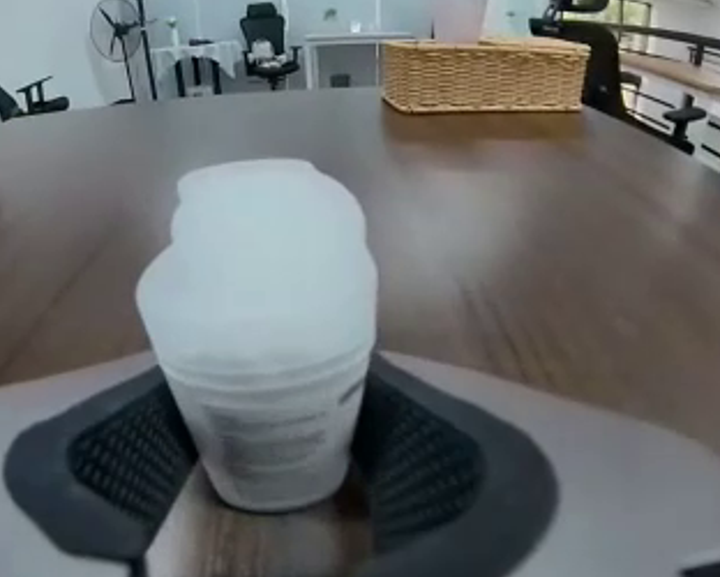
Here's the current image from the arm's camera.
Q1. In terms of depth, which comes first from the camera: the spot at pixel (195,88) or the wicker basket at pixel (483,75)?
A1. the wicker basket at pixel (483,75)

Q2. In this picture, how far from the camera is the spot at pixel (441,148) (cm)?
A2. 32.2 cm

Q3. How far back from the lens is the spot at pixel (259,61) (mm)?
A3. 2912 mm

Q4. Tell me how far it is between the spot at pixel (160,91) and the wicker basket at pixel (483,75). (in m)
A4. 4.047 m

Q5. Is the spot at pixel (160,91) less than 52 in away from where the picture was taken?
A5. no

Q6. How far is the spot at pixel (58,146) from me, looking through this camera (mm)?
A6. 332 mm

